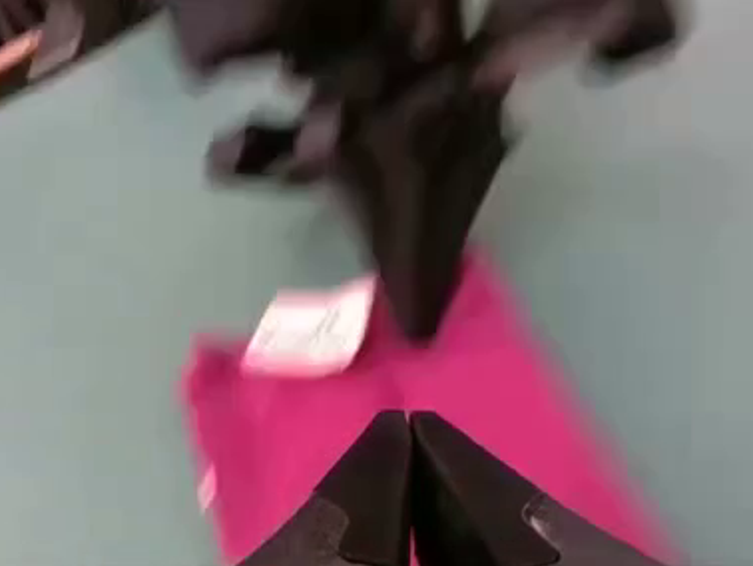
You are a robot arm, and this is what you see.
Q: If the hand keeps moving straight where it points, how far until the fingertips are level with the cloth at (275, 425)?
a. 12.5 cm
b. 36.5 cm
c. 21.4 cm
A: a
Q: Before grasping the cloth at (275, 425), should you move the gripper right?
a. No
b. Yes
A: a
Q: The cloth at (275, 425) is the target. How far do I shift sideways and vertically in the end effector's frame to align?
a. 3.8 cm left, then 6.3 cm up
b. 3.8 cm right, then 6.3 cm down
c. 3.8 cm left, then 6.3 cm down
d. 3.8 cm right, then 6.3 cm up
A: c
